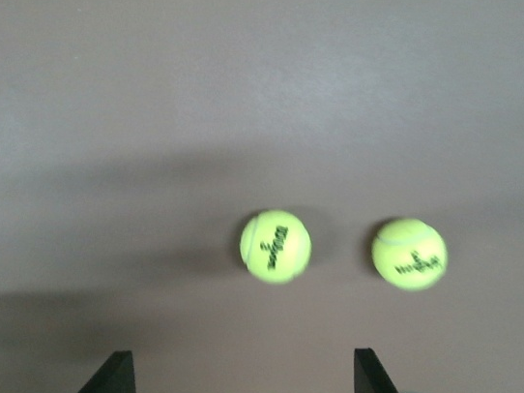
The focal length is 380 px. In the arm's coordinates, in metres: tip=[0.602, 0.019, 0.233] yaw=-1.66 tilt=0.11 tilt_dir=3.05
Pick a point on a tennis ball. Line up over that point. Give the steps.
Tennis ball: at (276, 246)
Where the gripper would land: (255, 242)
Offset right in the image: about 0.019 m
Offset up in the image: about -0.002 m
Image right, in the arm's axes = (cos(yaw), sin(yaw)) = (cos(-1.66), sin(-1.66)) = (-0.089, -0.996)
Image up, in the arm's axes = (-sin(yaw), cos(yaw)) = (0.996, -0.089)
Move = offset right * image right + offset up * image up = 0.019 * (-0.089, -0.996) + (-0.002) * (0.996, -0.089) = (-0.004, -0.019) m
Target = tip + move = (0.602, 0.019) + (-0.004, -0.019) = (0.598, 0.000) m
Distance to move = sqrt((-0.004)^2 + (-0.019)^2) = 0.019 m
Lined up to begin with (within 0.02 m)? 0.019 < 0.02, so yes
